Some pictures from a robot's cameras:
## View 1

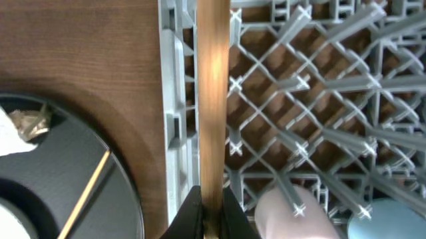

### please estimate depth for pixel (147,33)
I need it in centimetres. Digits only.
27.0

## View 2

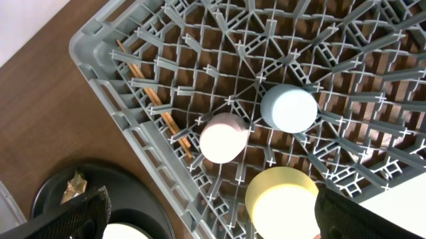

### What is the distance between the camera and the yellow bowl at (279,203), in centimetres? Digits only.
30.7

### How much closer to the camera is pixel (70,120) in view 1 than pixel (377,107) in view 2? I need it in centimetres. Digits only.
6.0

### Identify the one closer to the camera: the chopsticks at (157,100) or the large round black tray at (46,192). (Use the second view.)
chopsticks

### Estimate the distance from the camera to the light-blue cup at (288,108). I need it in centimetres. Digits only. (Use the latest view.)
27.6

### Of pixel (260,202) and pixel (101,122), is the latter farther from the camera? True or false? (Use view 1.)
True.

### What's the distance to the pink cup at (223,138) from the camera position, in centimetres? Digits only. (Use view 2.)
29.8

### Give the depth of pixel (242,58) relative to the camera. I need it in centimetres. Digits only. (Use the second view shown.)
37.0

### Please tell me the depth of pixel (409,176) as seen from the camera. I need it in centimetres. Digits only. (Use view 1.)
24.5

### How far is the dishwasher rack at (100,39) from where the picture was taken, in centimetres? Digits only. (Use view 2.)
36.4

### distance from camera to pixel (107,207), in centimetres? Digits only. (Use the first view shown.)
29.4

